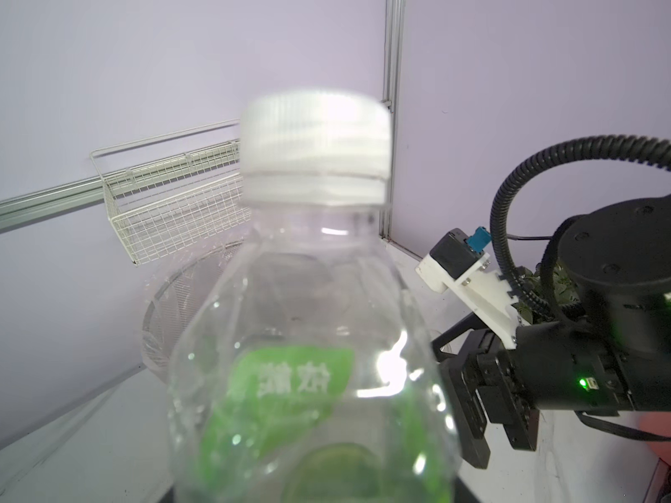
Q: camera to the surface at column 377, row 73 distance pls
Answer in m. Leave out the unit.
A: 0.740
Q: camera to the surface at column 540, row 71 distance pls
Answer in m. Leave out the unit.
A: 0.539
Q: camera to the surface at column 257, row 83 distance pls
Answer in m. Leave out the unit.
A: 0.559
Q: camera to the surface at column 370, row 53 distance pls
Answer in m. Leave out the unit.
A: 0.705
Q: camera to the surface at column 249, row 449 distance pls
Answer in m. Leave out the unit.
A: 0.071
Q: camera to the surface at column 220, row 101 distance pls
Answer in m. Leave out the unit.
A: 0.531
